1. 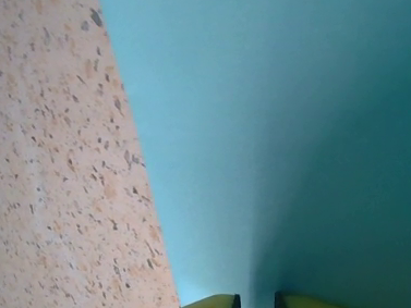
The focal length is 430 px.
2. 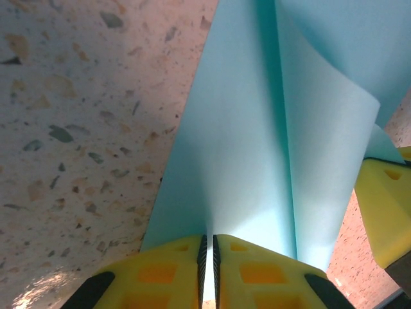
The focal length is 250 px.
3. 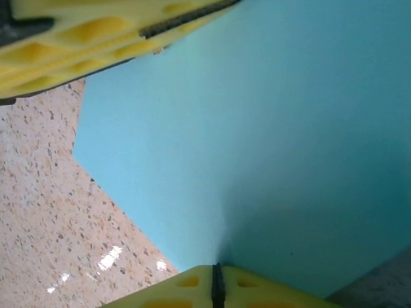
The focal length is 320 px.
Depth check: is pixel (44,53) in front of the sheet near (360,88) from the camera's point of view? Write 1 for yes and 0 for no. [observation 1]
0
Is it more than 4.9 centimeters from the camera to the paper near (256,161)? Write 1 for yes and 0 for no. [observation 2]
1
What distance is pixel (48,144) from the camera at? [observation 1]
I'd say 14.9 centimeters.
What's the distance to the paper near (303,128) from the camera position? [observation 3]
It's 6.7 centimeters away.
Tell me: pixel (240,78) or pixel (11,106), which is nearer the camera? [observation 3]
Looks like pixel (240,78).
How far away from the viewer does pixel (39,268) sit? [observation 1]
I'd estimate 19.2 centimeters.
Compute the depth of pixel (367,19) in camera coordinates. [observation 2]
Roughly 8.3 centimeters from the viewpoint.
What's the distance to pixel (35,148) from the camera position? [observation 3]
Looks like 14.7 centimeters.
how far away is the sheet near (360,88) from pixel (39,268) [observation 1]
roughly 17.0 centimeters
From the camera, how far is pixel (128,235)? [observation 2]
7.6 centimeters from the camera.
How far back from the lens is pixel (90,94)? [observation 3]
It's 11.1 centimeters away.
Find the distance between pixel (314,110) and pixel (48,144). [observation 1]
About 10.4 centimeters, straight-line.
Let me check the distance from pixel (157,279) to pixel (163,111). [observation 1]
Roughly 5.3 centimeters in a straight line.
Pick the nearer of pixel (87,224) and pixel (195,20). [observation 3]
Pixel (195,20).
